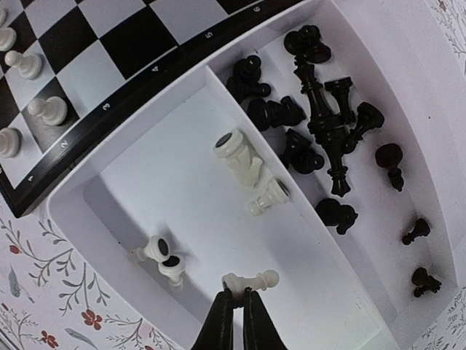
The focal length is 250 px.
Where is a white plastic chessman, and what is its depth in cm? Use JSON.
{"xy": [230, 149], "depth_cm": 12.3}
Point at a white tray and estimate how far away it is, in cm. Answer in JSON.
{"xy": [154, 179], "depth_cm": 13.4}
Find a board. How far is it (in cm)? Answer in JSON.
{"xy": [111, 54], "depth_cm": 10.9}
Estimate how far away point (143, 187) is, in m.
0.133
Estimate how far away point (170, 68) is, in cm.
11.5
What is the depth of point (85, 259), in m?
0.099
